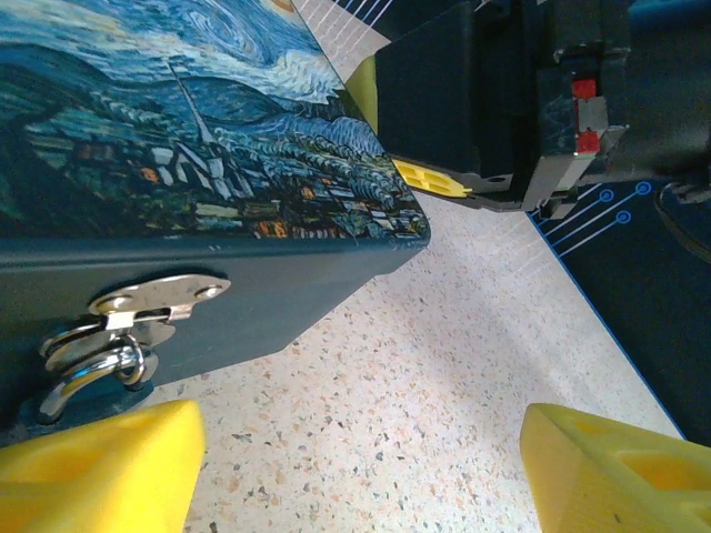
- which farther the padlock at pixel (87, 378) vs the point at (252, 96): point at (252, 96)
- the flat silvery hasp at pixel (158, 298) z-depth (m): 0.069
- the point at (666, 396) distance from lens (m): 0.556
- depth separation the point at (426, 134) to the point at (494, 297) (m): 0.200
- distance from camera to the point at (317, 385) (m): 0.167
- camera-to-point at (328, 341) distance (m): 0.185
